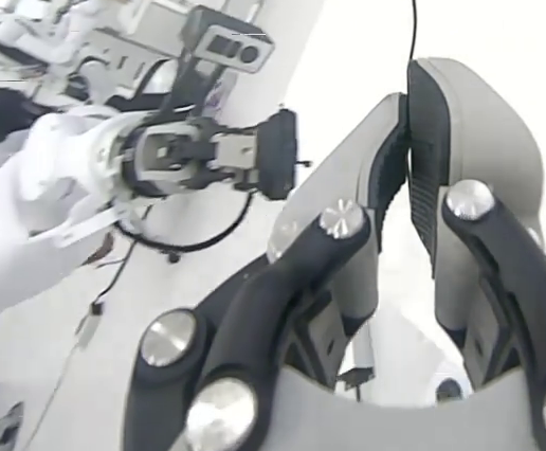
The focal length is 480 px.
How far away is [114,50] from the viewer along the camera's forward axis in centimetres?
329.3

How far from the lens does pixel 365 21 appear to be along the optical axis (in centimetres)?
63.6

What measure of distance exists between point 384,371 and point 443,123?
1.426ft

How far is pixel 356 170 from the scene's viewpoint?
0.099 meters

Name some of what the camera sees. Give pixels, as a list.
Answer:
- zip tie [414,13]

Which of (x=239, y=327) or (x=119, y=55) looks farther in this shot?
(x=119, y=55)

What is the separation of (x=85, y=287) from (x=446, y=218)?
4137 mm

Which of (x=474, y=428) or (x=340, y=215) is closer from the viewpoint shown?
(x=474, y=428)

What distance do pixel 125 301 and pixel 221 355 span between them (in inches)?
132.80

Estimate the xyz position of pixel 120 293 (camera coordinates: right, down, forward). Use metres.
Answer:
(-0.844, 0.333, 3.422)

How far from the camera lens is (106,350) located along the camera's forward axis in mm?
3360

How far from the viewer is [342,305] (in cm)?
9.0

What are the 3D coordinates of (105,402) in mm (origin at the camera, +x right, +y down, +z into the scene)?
(-776, 822, 3133)

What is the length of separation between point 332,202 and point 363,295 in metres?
0.018

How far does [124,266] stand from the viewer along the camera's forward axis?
11.393ft

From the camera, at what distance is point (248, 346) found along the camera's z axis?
0.075m

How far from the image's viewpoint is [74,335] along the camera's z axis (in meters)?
3.910
